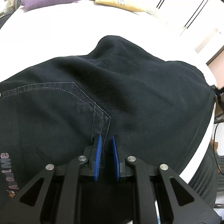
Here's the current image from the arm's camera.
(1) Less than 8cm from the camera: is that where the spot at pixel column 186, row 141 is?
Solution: No
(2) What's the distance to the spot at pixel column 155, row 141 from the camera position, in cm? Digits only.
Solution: 13.5
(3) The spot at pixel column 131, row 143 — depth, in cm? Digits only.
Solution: 12.7
